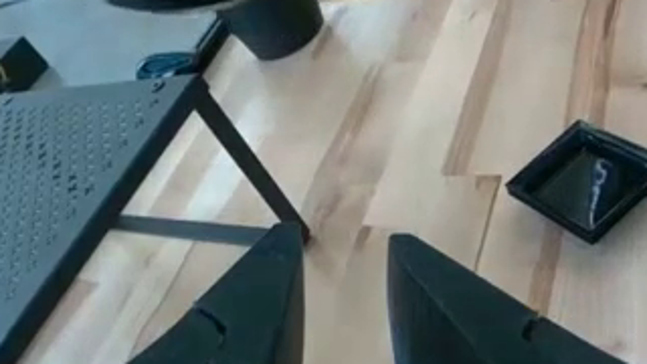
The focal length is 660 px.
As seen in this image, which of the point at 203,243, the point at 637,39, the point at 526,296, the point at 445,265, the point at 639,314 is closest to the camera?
the point at 445,265

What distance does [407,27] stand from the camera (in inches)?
23.25

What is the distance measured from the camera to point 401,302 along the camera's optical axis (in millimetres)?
96

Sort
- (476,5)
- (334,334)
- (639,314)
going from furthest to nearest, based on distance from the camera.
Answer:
(476,5)
(334,334)
(639,314)

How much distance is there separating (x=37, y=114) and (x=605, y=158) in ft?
1.18

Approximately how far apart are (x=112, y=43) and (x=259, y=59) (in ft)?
8.87

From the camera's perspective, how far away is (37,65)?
10.673 ft

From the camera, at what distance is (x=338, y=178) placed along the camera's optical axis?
49.3 cm

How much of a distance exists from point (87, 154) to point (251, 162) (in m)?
0.10

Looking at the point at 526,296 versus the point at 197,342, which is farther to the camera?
the point at 526,296

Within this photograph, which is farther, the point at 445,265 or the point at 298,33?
the point at 298,33

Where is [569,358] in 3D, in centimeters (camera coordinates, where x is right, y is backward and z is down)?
(2.4, -6.8, 1.8)

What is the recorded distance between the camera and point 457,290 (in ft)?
0.28

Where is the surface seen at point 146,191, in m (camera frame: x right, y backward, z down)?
(-0.164, -0.599, 0.008)

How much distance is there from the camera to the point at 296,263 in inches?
3.70

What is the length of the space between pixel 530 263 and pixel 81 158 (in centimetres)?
25.8

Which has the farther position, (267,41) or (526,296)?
(267,41)

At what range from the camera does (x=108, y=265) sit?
0.55 metres

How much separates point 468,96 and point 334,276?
0.17 metres

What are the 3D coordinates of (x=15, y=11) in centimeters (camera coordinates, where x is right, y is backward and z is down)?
(-209.0, -424.7, -115.6)

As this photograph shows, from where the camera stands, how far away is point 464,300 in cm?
8.1

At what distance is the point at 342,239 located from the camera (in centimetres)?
45.0

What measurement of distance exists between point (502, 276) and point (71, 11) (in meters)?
3.86
